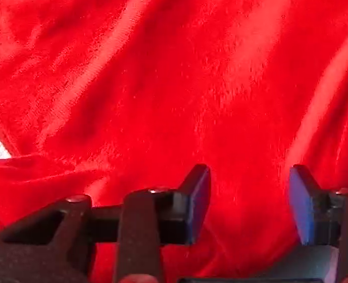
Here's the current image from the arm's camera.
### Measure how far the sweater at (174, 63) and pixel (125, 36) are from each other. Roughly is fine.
~4 centimeters

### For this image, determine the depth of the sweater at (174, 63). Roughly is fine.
26 centimeters or so.

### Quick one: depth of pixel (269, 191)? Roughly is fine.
It's 21 centimeters away.

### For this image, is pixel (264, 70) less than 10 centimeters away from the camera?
No.

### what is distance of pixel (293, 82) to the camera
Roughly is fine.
Around 23 centimeters.

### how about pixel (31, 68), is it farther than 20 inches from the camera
No.

